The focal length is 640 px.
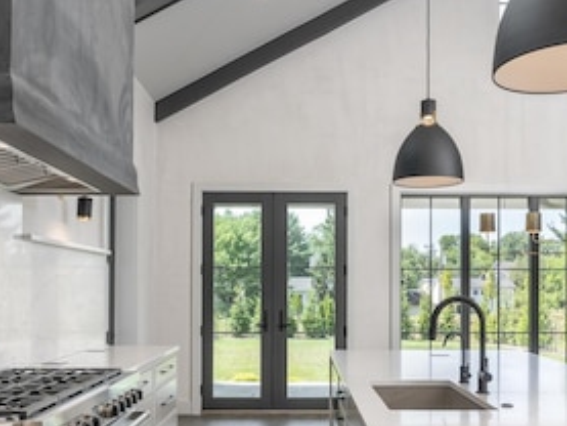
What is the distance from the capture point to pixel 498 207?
21.4 ft

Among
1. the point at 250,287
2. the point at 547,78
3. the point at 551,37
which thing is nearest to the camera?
the point at 551,37

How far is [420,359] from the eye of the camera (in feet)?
11.8

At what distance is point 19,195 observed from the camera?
3.45 meters

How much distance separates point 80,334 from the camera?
14.6 ft

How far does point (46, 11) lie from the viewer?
216 cm

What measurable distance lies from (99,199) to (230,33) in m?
1.95

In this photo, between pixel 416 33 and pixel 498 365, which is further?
pixel 416 33

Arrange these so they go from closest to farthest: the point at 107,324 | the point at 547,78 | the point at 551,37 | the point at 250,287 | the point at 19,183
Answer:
the point at 551,37
the point at 547,78
the point at 19,183
the point at 107,324
the point at 250,287

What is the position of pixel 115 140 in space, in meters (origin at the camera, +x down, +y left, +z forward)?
(-0.31, 0.75, 2.92)

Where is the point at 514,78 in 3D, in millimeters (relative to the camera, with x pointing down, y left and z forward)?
(-479, -845, 2366)

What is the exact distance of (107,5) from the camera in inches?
110

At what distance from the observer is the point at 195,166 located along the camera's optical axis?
6.49m

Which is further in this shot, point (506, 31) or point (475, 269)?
point (475, 269)

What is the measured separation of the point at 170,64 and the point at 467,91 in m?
2.96

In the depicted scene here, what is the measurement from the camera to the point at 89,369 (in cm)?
316

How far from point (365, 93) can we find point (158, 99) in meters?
2.05

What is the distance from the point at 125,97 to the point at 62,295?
5.38 feet

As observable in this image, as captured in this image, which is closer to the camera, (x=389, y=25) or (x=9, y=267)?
(x=9, y=267)

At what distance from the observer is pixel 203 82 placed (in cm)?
648

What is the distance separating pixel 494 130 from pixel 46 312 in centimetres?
470

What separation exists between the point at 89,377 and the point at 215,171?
3792mm

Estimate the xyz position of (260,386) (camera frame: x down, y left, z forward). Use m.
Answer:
(1.76, 0.23, 6.31)
